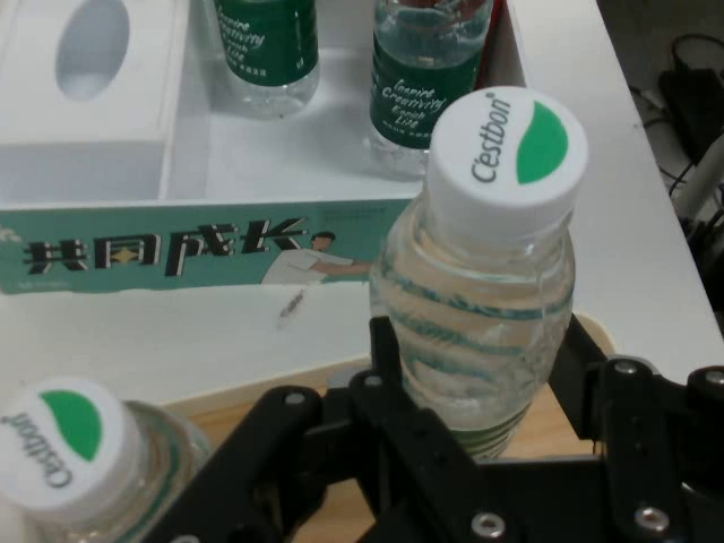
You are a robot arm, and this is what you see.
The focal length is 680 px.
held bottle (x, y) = <485, 283>
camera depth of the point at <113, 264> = 371 millimeters
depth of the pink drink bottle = pink drink bottle not found
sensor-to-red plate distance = red plate not visible
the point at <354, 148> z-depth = 450 millimeters
